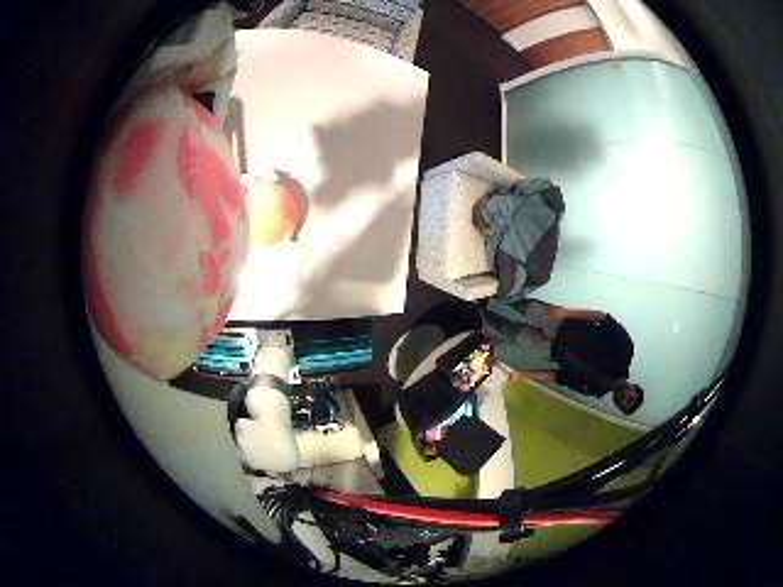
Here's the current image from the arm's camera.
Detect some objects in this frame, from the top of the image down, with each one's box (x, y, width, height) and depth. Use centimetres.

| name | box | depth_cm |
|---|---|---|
| orange peach | [245, 176, 61, 69] | 26.2 |
| grey cloth | [475, 179, 90, 122] | 112.8 |

